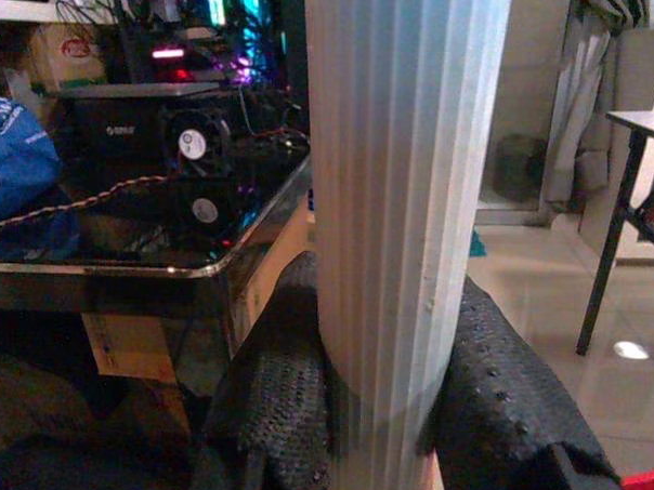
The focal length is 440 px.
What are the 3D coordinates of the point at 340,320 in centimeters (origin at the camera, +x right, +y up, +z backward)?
(0.2, -1.1, -6.3)

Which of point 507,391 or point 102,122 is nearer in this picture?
point 507,391

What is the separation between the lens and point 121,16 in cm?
93.5

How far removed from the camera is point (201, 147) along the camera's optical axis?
0.764m

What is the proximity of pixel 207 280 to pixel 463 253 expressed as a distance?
0.459 meters

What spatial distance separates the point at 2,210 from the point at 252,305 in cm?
41.1

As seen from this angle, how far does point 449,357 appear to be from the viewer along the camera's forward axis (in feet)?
0.221

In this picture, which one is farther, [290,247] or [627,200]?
[627,200]

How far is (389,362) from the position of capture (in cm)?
6.2

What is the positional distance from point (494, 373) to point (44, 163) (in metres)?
0.857

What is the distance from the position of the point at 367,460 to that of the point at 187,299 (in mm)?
457

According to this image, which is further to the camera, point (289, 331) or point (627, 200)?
point (627, 200)

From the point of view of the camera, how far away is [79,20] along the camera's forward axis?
101.4cm

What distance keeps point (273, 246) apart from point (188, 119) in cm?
27.2

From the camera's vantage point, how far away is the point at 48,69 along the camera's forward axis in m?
0.965

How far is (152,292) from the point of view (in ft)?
1.646

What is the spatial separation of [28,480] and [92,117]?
695 mm

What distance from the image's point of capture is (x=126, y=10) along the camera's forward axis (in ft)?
3.079

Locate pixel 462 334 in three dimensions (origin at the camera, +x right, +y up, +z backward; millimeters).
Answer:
(21, -14, -69)

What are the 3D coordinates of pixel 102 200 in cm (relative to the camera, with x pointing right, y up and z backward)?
(-36.6, 7.3, -72.0)

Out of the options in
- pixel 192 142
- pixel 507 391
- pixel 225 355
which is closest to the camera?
pixel 507 391

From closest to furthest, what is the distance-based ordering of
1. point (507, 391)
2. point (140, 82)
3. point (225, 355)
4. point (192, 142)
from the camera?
point (507, 391) → point (225, 355) → point (192, 142) → point (140, 82)

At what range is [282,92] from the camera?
93.8 cm
